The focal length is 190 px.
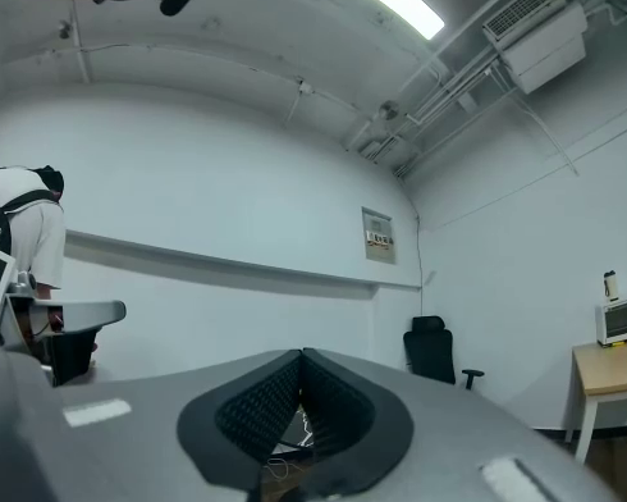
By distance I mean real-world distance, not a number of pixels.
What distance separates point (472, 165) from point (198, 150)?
267.4 centimetres

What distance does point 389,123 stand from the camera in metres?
1.87

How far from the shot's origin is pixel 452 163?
6.309 feet

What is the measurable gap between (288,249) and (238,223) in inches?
15.61

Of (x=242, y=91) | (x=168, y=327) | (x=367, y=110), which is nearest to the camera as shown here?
(x=168, y=327)

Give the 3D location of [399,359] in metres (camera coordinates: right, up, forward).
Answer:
(0.845, -1.038, 1.644)

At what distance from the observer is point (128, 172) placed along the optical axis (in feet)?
3.17

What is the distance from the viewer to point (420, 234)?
223.1 centimetres

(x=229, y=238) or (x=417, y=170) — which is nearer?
(x=229, y=238)

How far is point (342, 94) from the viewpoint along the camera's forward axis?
68.48 inches

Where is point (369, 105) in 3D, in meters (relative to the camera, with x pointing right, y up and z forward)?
(0.641, 1.627, 1.842)

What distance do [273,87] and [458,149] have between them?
2149mm

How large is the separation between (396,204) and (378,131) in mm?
888

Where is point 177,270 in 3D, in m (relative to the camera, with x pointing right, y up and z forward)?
(-0.905, -0.131, 1.107)

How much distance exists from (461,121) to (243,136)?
242.6 centimetres

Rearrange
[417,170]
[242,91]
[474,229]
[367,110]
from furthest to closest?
[417,170]
[367,110]
[474,229]
[242,91]

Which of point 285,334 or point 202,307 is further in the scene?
point 285,334

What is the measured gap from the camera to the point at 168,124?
1.20 meters

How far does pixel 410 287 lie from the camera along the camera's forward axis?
1969mm

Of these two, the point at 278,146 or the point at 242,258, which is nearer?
the point at 242,258

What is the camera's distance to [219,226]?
46.80 inches

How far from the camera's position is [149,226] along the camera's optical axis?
965 millimetres

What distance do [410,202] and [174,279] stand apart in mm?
2726
